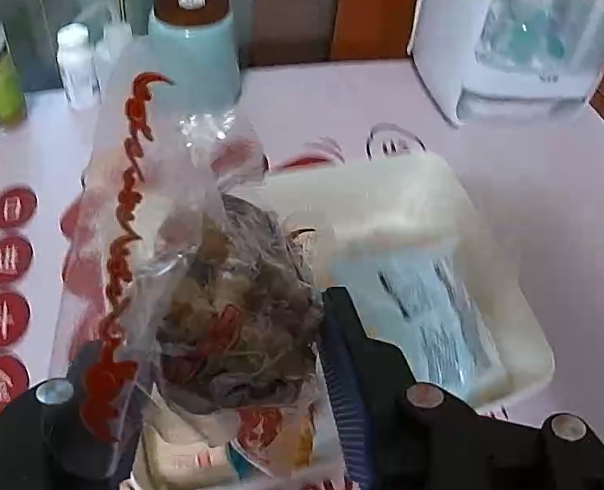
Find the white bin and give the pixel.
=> column 479, row 231
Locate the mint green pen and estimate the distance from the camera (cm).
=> not visible
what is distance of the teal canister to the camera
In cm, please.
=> 50.1 cm
